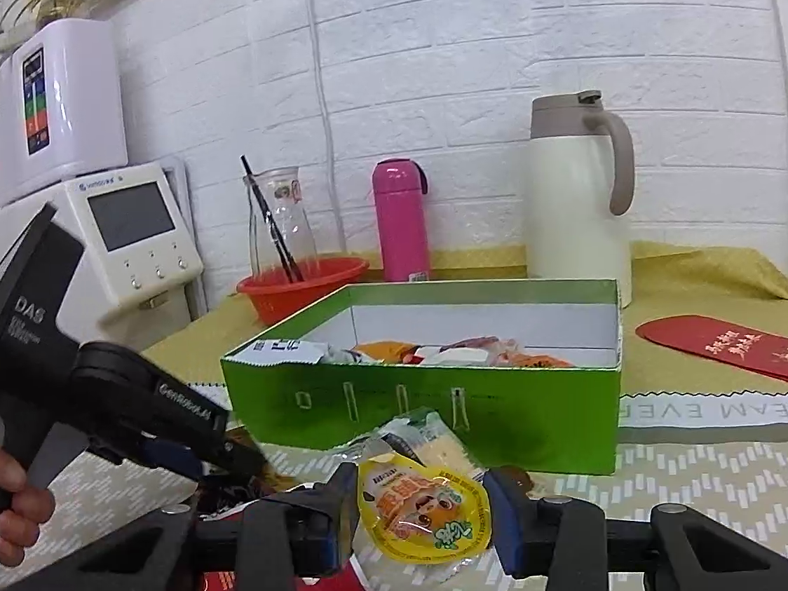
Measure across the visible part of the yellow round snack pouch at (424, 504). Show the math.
True span: about 2.6 cm
Edge pixels: (424, 465), (424, 564)
Apparent span = 564 - 465 = 99 px
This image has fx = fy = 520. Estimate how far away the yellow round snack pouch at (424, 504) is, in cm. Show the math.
Distance from the camera = focal length * true span / apparent span = 520 * 2.6 / 99 = 13.7 cm
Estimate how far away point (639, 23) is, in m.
0.557
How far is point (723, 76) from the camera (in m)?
0.547
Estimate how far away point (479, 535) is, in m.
0.127
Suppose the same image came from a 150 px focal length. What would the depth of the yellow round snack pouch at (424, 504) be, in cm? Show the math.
Distance from the camera = focal length * true span / apparent span = 150 * 2.6 / 99 = 3.9 cm
